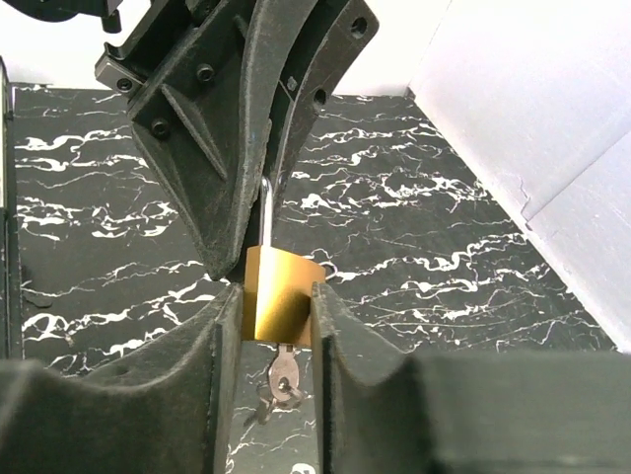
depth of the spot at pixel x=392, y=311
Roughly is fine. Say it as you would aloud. Fifty-two centimetres
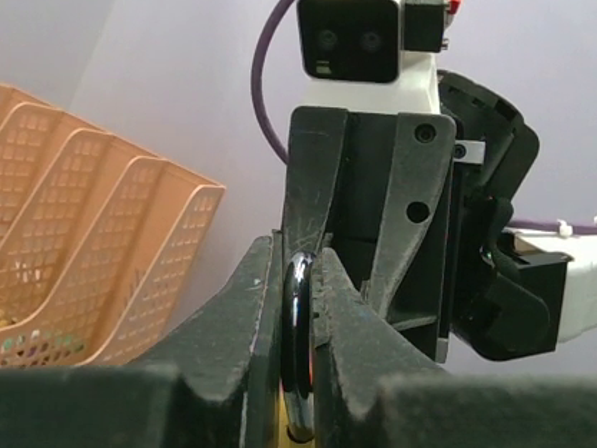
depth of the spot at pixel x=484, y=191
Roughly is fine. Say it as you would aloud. Thirty-three centimetres
